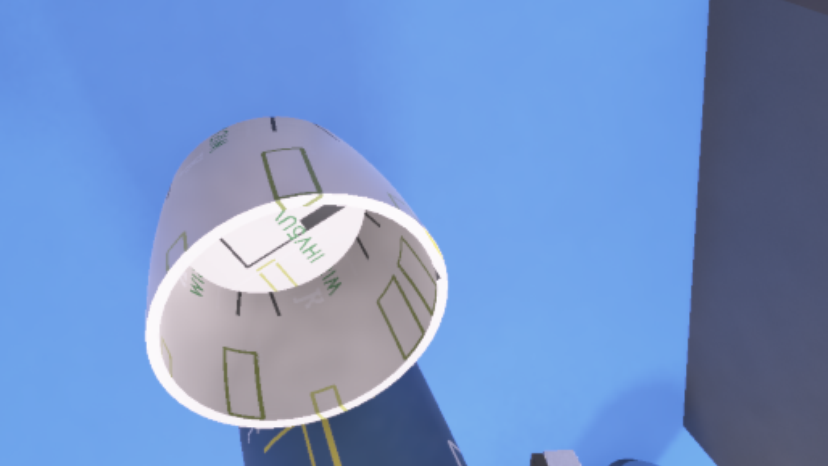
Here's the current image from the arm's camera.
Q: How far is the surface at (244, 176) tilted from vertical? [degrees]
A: 4°
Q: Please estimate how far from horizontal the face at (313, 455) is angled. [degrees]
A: 90°
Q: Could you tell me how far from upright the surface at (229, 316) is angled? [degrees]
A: 9°
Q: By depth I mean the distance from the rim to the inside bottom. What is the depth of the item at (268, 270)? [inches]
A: 1.5 inches
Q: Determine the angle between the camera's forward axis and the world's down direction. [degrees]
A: 42°
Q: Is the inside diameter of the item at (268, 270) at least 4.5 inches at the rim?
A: No
